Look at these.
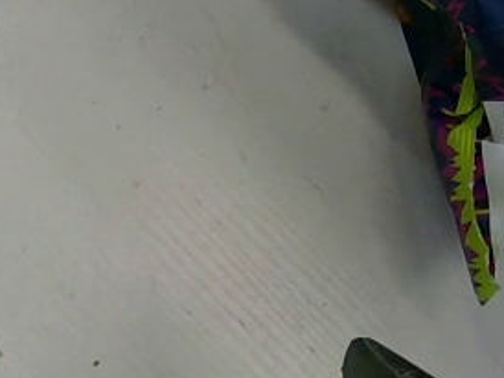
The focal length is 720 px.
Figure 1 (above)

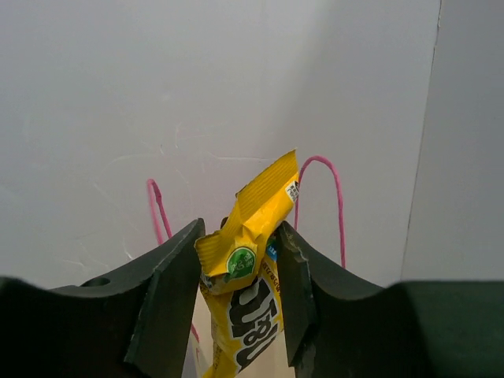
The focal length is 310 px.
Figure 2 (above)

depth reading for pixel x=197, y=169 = 0.41m
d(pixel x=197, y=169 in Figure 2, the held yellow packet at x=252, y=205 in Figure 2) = 0.29m
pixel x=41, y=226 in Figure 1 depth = 0.27m
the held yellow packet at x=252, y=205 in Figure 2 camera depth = 0.13m
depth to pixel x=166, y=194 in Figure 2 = 0.40m
